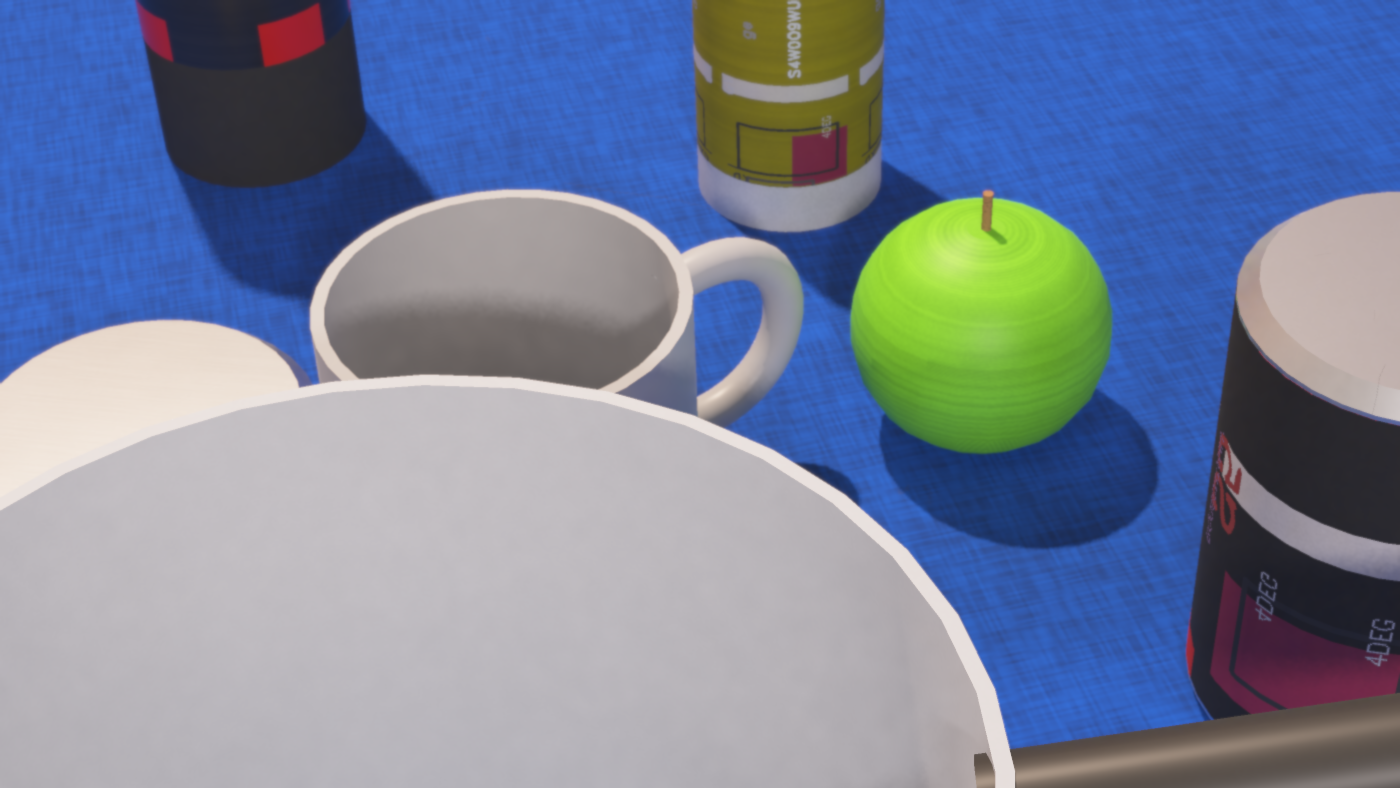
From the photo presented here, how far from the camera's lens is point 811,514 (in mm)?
430

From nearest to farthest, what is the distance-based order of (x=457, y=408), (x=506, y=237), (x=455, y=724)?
(x=457, y=408) < (x=455, y=724) < (x=506, y=237)

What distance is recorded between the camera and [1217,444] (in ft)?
1.646

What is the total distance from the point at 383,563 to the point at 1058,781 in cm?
16.0

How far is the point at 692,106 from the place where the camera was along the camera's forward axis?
731 millimetres

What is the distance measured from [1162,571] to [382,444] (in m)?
0.205

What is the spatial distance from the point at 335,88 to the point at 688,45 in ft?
0.389

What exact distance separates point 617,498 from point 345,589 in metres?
0.061

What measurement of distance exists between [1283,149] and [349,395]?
0.352 m

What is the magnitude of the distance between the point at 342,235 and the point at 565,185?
0.066 metres

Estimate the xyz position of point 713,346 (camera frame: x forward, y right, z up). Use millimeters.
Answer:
(642, 4, 13)

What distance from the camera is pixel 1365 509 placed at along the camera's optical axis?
465mm

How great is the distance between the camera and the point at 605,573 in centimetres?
47.3

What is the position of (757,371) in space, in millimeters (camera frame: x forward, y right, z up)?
(589, 14, 5)

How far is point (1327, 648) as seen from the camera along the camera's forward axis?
49.0 centimetres

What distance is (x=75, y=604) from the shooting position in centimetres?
45.1

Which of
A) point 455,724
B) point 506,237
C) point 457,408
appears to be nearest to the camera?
point 457,408

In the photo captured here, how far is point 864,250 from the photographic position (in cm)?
67.3

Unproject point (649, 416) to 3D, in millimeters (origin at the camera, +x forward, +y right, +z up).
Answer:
(443, -9, -4)

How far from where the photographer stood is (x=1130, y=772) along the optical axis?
0.371 meters

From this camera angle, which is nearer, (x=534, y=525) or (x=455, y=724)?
(x=534, y=525)

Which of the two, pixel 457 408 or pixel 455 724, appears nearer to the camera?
pixel 457 408
